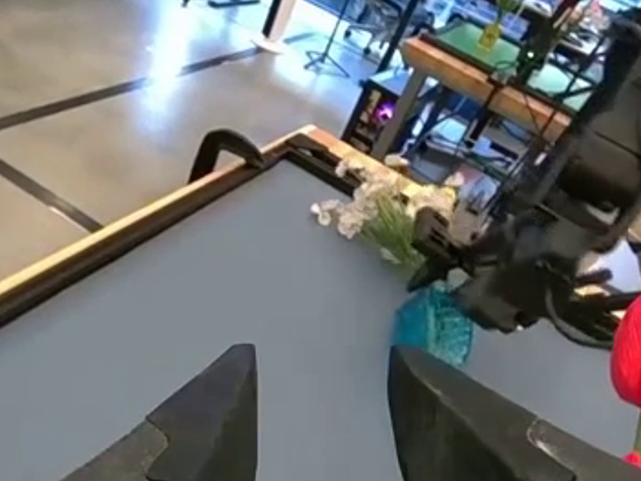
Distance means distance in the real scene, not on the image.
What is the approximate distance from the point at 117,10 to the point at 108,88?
108.7 centimetres

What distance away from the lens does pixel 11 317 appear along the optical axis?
497mm

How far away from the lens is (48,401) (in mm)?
451

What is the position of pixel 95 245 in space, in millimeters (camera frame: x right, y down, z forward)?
(-236, 6, 601)

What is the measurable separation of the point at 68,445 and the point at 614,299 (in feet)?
2.589

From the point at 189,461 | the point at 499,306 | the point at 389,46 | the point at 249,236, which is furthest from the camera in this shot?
the point at 389,46

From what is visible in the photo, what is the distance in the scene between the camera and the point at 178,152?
2.488 m

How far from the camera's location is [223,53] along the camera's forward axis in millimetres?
3606

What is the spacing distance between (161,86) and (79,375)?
2.656m

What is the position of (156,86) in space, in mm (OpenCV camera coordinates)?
(-816, -755, 2893)

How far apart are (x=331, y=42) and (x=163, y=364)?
417.8 centimetres

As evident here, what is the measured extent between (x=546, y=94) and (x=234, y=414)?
2.275 m

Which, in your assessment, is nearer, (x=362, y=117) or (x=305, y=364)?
(x=305, y=364)

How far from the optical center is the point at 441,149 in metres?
3.055

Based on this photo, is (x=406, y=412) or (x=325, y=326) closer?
(x=406, y=412)

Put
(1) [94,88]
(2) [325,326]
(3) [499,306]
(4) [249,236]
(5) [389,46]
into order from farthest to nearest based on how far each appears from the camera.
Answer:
(5) [389,46] > (1) [94,88] > (4) [249,236] > (2) [325,326] > (3) [499,306]

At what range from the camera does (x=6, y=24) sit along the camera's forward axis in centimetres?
279.6

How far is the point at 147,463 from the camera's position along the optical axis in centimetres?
6.1

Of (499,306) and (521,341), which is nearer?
(499,306)

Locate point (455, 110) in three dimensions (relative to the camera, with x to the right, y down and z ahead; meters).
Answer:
(0.737, -0.714, 3.393)

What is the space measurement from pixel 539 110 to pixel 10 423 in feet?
6.340

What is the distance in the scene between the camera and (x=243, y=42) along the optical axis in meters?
3.890

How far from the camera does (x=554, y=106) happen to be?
6.802ft
